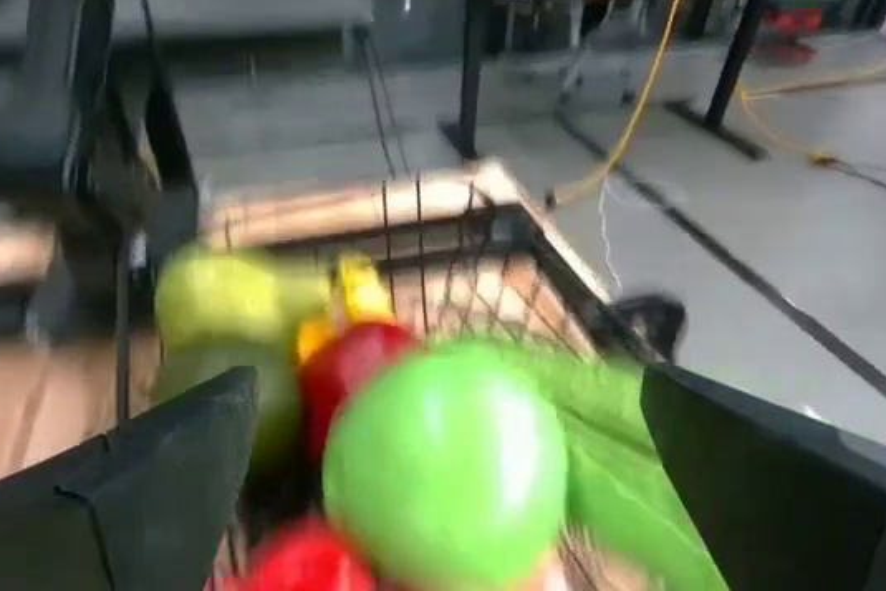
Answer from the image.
Does the robot need to move its hand up or down, as its camera sees things, to point at the green apple at pixel (444, 462)? Answer: down
how far do I still have to push forward to be even with the green apple at pixel (444, 462) Answer: about 27 millimetres
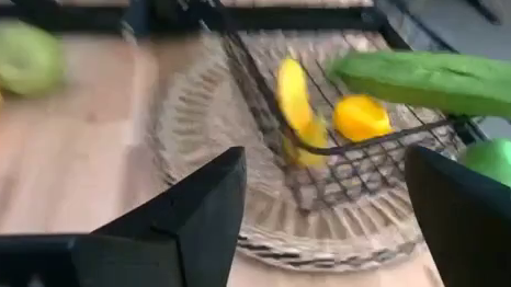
Does the robot need to move its hand up or down, as its camera sees things, to point at the basket at pixel (340, 174)? Answer: down
how far do I still have to push forward to be even with the basket at pixel (340, 174) Answer: about 234 millimetres
